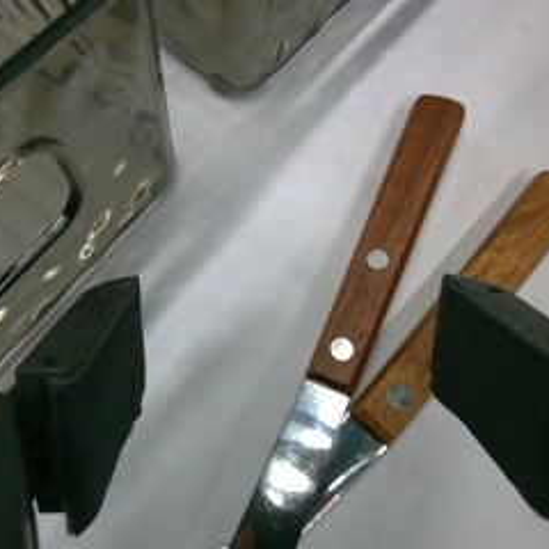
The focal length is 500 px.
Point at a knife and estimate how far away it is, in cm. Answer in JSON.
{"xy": [275, 518], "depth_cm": 11.9}
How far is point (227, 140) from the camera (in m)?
0.16
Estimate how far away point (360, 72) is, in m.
0.17
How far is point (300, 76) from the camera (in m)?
0.17
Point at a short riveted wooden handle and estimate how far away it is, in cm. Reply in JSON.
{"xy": [428, 133], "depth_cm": 15.0}
